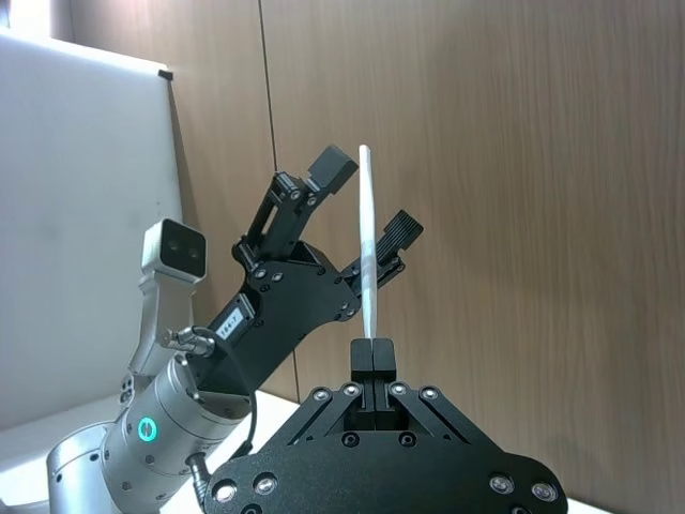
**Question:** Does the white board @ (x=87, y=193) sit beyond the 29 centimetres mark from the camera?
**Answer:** yes

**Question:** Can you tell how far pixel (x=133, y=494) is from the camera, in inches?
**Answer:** I'd estimate 9.8 inches.

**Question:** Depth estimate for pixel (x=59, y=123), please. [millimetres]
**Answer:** About 689 millimetres from the camera.

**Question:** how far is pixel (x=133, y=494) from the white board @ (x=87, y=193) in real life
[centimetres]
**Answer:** Best guess: 62.4 centimetres.

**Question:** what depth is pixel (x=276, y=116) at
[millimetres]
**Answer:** 610 millimetres.

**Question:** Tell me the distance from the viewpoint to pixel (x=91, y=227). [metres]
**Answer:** Maybe 0.730 metres.

